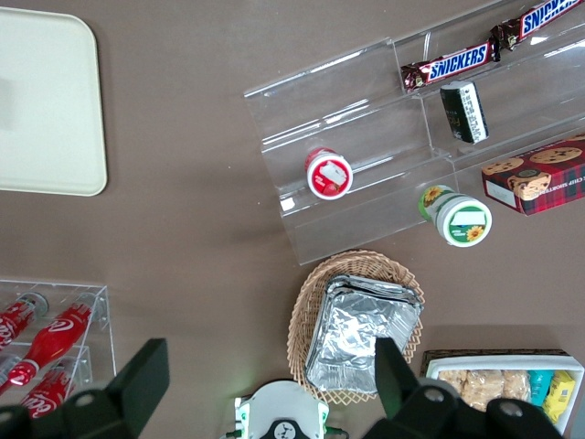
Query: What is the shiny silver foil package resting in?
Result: A round wicker basket
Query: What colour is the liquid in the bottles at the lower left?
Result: The liquid in the bottles is red.
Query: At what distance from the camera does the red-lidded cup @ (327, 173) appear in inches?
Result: roughly 16.4 in
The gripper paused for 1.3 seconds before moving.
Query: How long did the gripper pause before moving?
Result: 1.3 seconds
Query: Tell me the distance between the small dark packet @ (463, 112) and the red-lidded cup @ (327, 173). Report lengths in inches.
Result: roughly 6.8 in
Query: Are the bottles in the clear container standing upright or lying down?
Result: The bottles are lying down.
